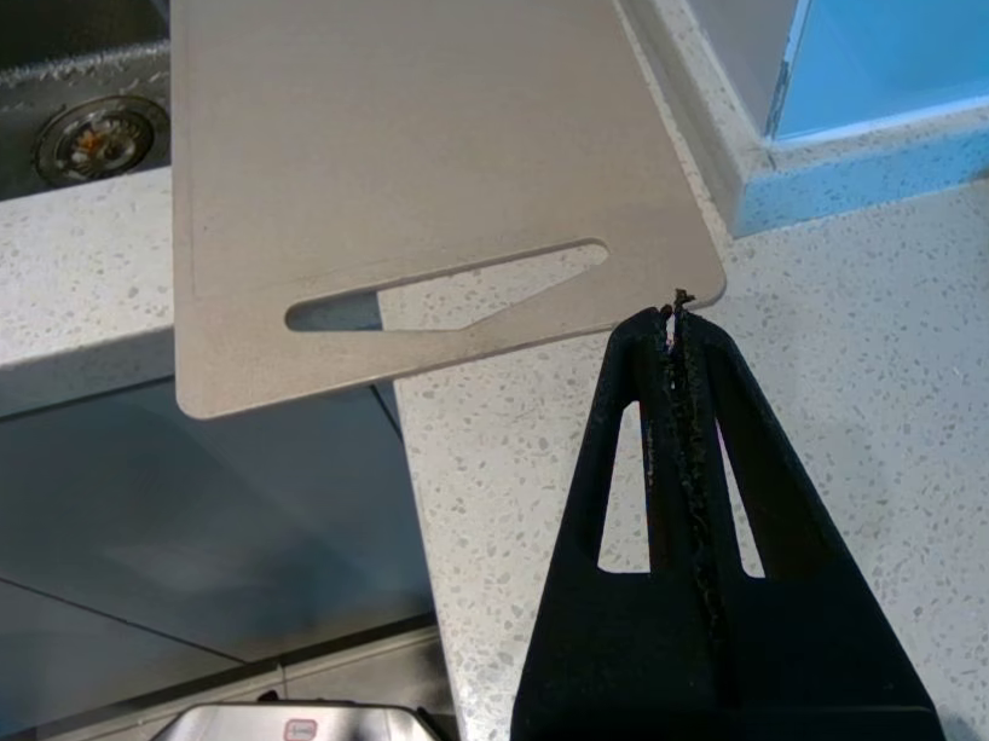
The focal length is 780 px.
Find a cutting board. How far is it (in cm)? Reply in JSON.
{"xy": [422, 139], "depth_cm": 39.9}
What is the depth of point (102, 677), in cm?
85.8
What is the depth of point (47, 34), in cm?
69.8
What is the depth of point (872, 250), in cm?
37.5
